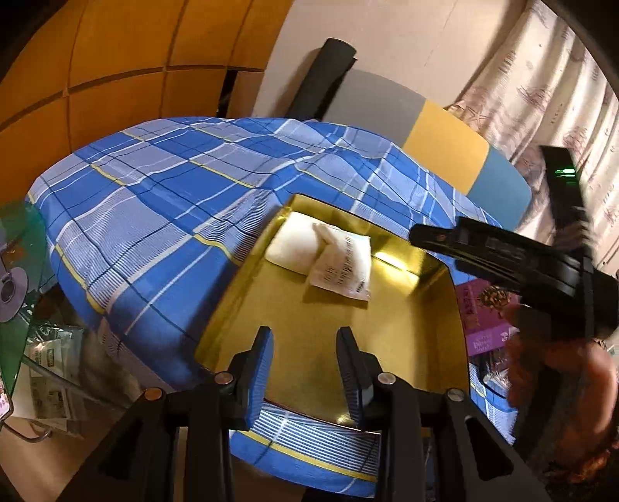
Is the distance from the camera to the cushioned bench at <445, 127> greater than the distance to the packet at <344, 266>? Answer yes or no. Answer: Yes.
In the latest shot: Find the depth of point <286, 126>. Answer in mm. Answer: ~663 mm.
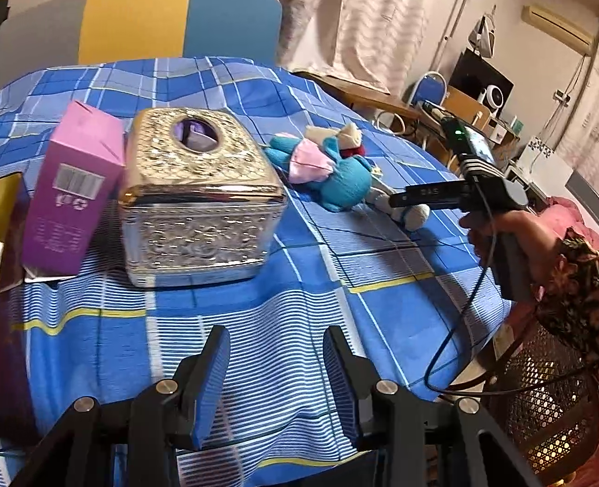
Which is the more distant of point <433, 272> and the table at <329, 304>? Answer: Point <433, 272>.
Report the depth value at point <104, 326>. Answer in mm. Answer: ~162 mm.
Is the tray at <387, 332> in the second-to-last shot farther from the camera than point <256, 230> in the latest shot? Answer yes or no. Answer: Yes.
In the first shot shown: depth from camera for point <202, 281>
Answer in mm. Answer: ~241 mm.
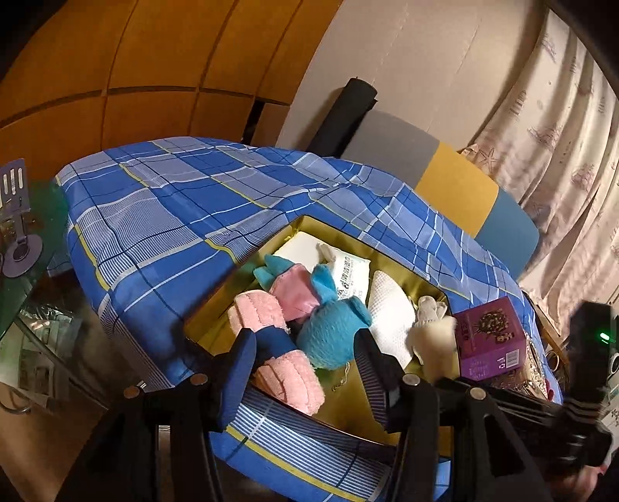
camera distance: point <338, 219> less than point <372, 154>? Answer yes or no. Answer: Yes.
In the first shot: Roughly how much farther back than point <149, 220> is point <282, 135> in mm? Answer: ~376 mm.
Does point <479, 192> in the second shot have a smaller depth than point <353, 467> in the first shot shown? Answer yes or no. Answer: No.
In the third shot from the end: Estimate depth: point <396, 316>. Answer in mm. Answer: ~299 mm.
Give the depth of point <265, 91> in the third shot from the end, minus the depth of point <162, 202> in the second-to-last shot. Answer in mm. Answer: 960 mm.
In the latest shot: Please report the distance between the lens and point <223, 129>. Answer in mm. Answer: ~906 mm.
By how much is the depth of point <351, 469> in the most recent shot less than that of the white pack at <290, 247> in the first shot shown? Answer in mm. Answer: 139 mm.
